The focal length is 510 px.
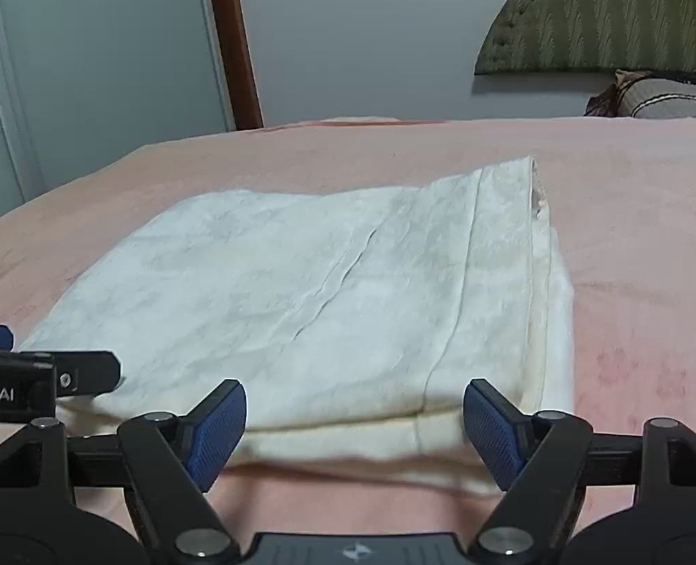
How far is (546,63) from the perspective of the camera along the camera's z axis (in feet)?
3.887

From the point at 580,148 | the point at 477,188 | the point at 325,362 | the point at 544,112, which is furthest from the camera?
the point at 544,112

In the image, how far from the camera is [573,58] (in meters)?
1.146

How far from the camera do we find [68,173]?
1.030 metres

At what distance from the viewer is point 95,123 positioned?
3.559 feet

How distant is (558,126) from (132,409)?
56.2cm

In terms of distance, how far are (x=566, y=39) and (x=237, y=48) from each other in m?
0.989

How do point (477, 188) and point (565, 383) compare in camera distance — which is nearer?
point (565, 383)

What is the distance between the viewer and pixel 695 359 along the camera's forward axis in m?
0.202

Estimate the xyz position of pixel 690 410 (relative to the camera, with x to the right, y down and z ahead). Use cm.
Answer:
(14.4, 5.5, 17.9)

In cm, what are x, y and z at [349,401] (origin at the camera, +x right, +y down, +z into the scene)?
(0.0, 4.3, 18.2)

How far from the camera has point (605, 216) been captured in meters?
0.343

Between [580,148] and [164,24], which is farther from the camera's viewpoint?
[164,24]

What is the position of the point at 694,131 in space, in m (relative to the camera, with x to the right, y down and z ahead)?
(0.408, -0.177, 0.491)

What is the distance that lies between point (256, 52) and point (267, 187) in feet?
4.017

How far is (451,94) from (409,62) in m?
0.152

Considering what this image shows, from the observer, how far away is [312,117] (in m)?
1.572

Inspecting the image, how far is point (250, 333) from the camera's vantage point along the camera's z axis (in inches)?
9.45

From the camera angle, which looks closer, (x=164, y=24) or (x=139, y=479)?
(x=139, y=479)

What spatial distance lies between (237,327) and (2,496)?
191 millimetres

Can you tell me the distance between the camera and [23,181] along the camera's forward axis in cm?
90.2

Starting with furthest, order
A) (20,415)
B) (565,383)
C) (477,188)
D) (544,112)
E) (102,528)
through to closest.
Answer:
(544,112) > (477,188) > (565,383) > (20,415) > (102,528)

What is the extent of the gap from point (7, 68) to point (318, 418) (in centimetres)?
104.4
